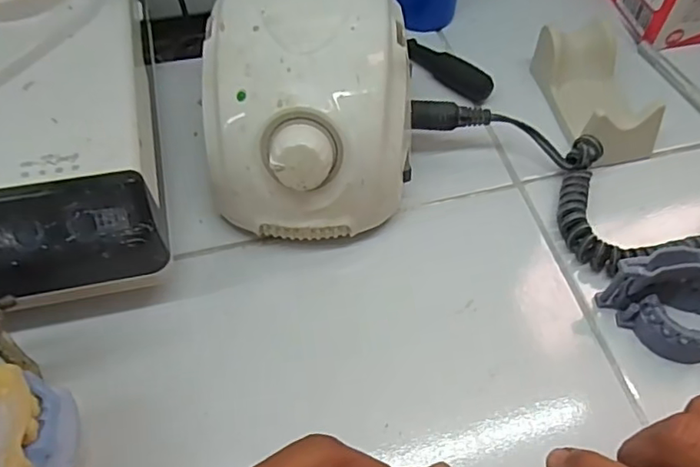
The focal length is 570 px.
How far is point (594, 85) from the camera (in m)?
0.333
